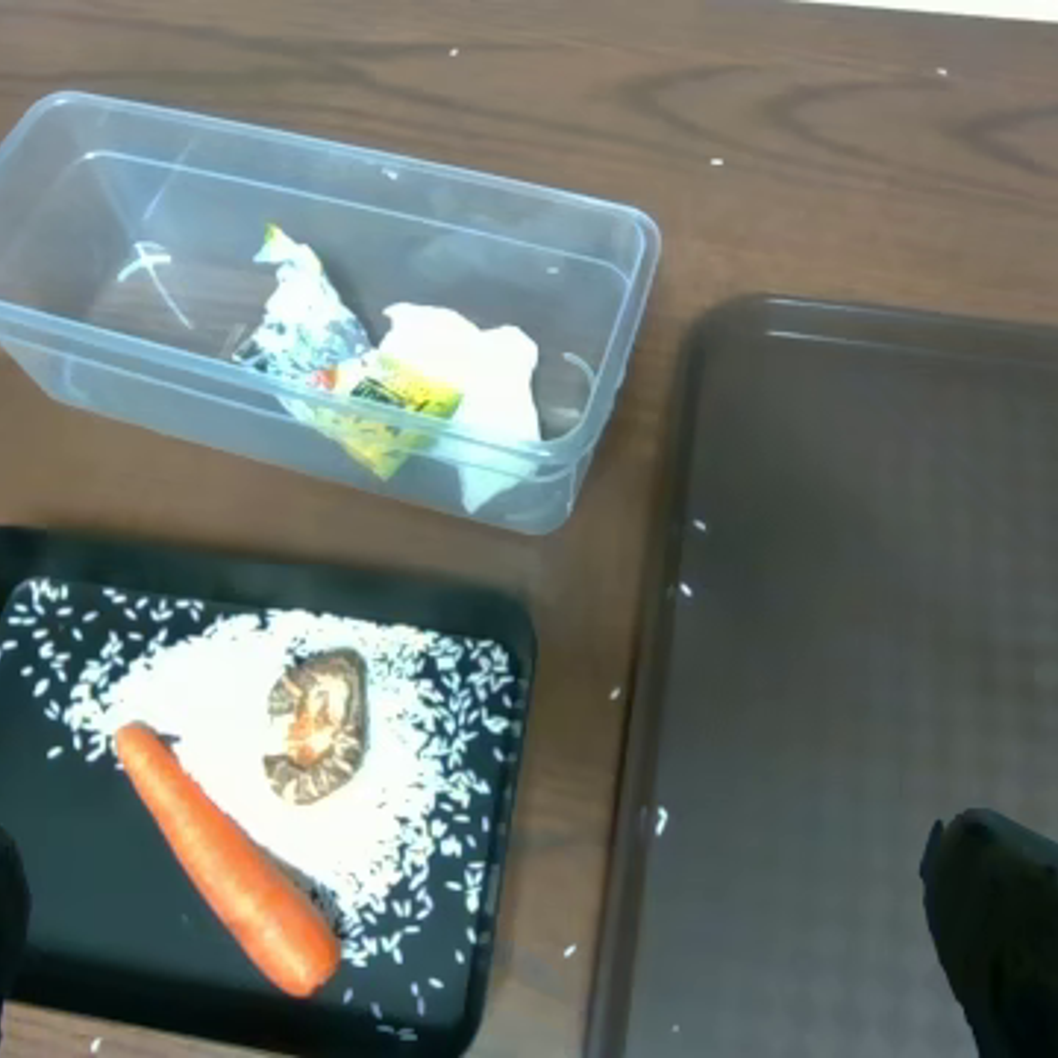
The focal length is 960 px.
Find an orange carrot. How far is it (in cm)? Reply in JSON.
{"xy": [265, 909], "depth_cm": 36.6}
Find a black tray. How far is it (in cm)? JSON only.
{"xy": [133, 956], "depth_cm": 38.4}
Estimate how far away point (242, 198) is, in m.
0.487
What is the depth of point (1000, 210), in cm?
52.5
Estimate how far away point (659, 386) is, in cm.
48.7
